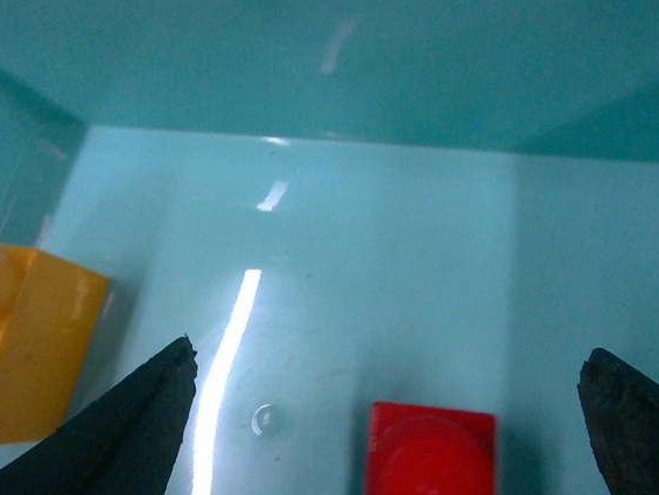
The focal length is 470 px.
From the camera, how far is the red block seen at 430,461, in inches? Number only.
3.7

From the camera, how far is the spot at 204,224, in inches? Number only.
7.4

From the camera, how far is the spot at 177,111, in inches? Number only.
7.6

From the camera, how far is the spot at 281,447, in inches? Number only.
6.0

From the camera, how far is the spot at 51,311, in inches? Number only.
6.3

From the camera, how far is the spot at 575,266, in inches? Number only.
6.0

